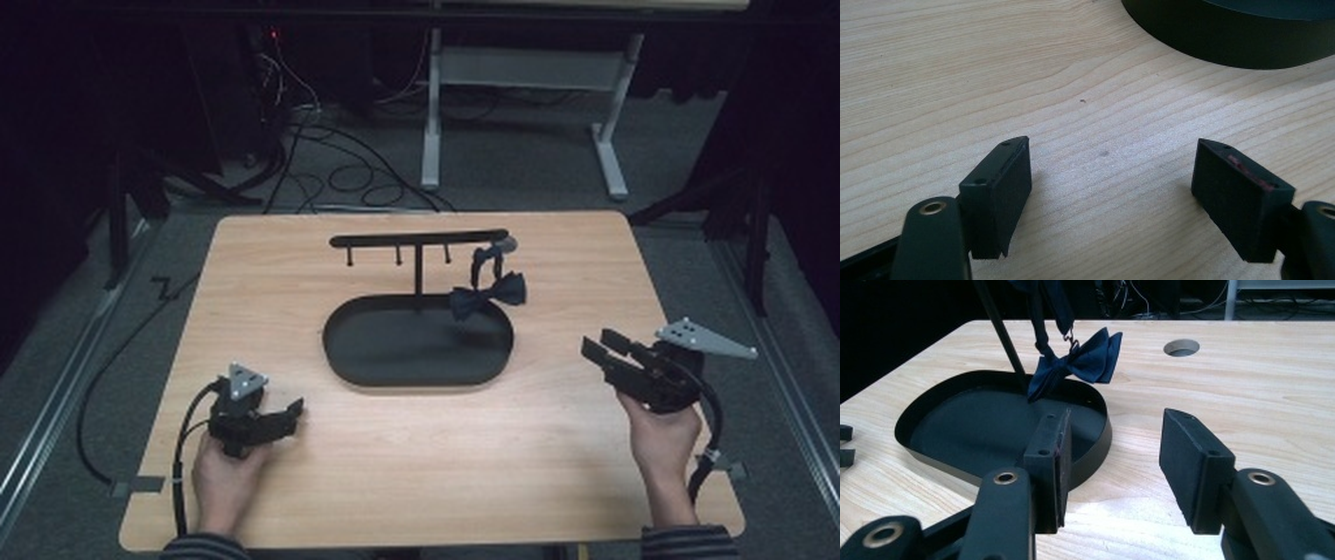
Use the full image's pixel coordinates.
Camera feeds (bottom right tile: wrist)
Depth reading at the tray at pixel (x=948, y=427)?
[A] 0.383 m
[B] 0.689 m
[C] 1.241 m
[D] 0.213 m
A
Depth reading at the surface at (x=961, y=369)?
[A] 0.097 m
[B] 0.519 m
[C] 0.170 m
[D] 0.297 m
B
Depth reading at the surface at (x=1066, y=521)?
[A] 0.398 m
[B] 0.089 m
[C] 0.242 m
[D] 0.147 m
C
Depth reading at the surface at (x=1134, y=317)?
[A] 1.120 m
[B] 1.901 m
B
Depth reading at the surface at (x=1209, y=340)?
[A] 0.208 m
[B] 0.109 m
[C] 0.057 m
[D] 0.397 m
D
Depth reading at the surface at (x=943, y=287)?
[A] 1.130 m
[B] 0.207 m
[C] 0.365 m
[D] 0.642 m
A
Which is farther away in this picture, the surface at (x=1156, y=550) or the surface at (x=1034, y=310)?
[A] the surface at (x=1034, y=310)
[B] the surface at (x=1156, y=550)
A
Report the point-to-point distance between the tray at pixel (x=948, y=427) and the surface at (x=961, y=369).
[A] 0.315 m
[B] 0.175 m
B
